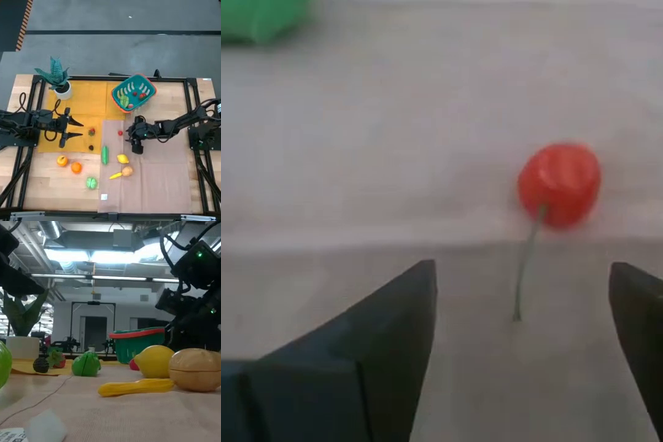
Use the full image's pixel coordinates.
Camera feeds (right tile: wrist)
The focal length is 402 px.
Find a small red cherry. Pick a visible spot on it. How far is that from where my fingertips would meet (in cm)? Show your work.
Where the fingertips would meet: at (526, 288), depth ≈ 10.9 cm
Small red cherry: at (557, 184), depth ≈ 11.7 cm
Ahead = object depth - fingertip depth = 11.7 - 10.9 = 0.8 cm
Right of the fingertips ≈ 1.0 cm
Down from the fingertips ≈ -2.9 cm
Distance = √(ahead² + right² + down²) = √(0.8² + 1.0² + (-2.9)²) = 3.2 cm
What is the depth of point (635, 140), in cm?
14.5
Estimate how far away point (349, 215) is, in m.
0.124
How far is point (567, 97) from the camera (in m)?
0.150
